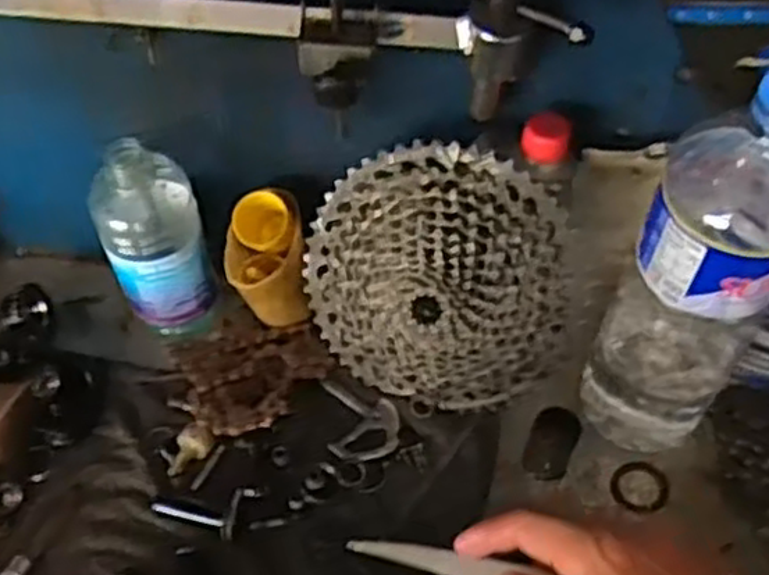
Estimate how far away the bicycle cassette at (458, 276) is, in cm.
63.5
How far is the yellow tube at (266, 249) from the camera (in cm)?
68.8
